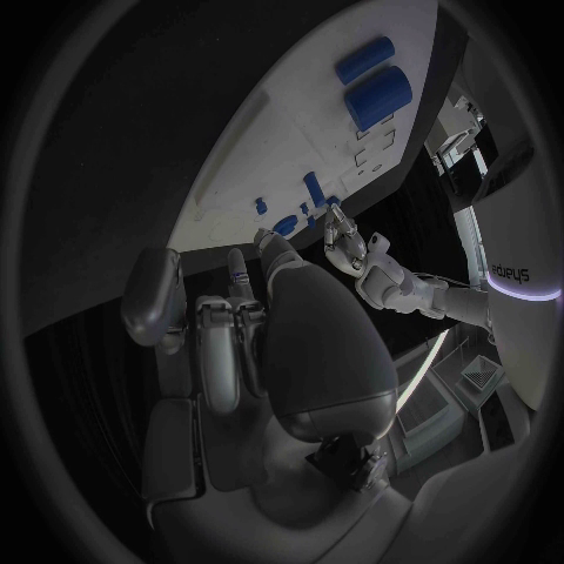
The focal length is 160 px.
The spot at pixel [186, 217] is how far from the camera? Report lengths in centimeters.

Somewhere near 16.4 centimeters.

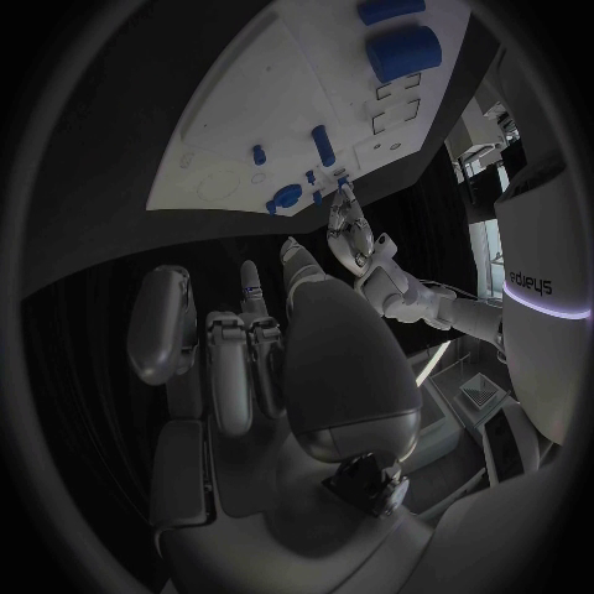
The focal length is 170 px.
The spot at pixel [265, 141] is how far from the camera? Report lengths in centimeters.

Somewhere near 14.4 centimeters.

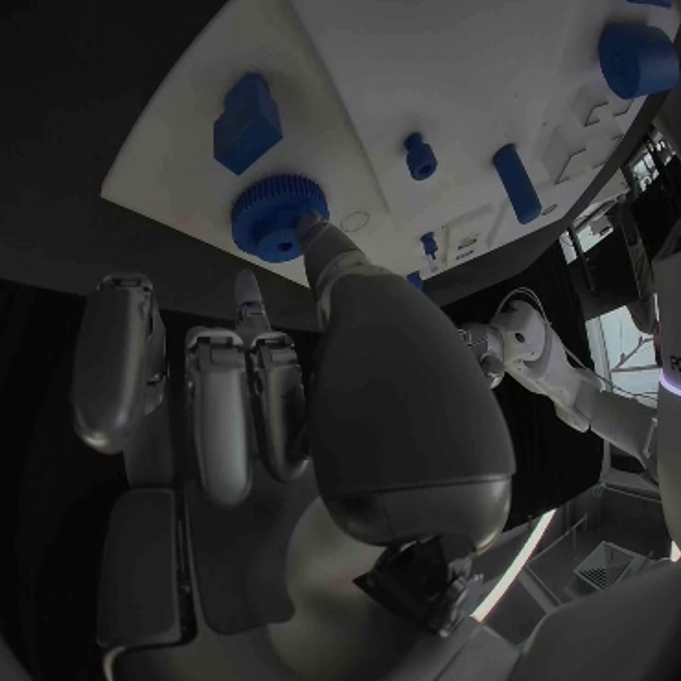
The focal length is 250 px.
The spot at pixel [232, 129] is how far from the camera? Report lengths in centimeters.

Somewhere near 6.1 centimeters.

